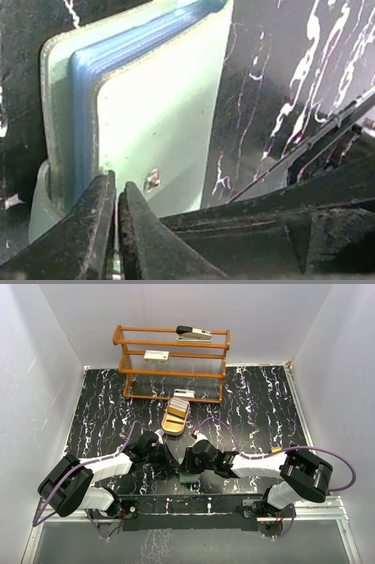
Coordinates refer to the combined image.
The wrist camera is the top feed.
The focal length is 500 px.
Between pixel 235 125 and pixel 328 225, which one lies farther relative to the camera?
pixel 235 125

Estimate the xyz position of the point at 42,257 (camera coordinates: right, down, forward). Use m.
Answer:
(-0.025, 0.020, 0.085)

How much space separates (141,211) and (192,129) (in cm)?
7.4

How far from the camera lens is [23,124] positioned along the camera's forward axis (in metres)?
0.142

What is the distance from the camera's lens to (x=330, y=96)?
402 mm

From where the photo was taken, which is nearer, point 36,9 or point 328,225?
point 36,9

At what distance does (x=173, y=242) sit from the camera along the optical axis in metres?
0.096

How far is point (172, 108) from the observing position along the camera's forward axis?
0.165 m

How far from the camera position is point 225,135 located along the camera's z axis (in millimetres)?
268

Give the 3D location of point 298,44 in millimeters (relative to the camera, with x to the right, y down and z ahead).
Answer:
(62, -55, 293)

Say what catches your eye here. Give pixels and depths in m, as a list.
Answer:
- folded green wallet (168, 109): 0.163 m

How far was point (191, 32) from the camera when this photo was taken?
0.516ft

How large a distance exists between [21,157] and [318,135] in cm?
32.3

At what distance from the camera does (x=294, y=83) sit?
0.319 m

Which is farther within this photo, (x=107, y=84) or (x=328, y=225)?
(x=328, y=225)

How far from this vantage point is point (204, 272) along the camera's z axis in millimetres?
82

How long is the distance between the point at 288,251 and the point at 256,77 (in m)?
0.123
